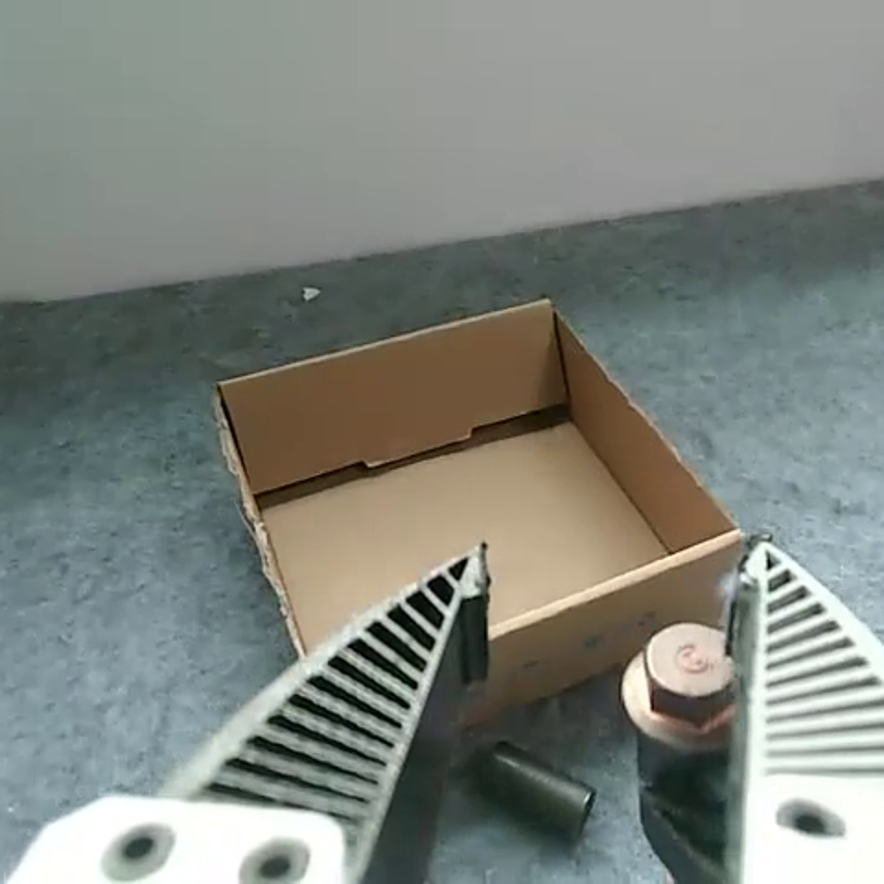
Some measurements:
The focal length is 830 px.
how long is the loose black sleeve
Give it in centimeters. 4.0
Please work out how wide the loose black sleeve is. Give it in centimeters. 1.8
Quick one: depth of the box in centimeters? 27.8
